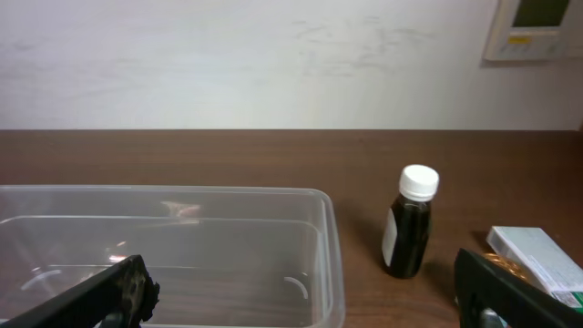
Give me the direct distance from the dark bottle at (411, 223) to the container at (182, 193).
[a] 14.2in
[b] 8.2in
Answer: b
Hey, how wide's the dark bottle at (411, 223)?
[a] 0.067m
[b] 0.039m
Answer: b
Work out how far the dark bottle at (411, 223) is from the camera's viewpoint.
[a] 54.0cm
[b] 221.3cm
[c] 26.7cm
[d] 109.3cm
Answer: c
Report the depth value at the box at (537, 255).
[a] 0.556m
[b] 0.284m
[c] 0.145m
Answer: b
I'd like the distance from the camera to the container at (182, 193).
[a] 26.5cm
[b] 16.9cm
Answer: a
